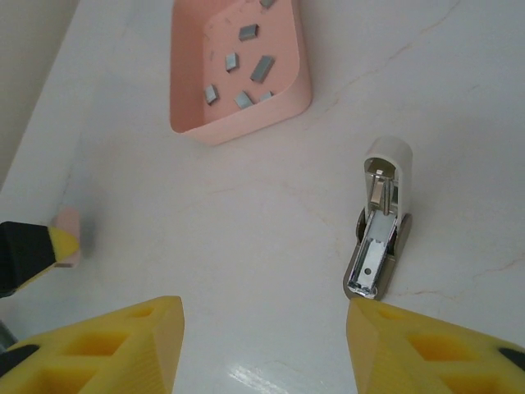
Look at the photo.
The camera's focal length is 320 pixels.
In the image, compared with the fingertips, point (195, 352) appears lower.
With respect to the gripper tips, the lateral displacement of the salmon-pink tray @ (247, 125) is 1.5 cm left.
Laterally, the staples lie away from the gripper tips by 0.2 cm left.
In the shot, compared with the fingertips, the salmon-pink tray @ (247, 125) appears higher.
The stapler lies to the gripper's right.
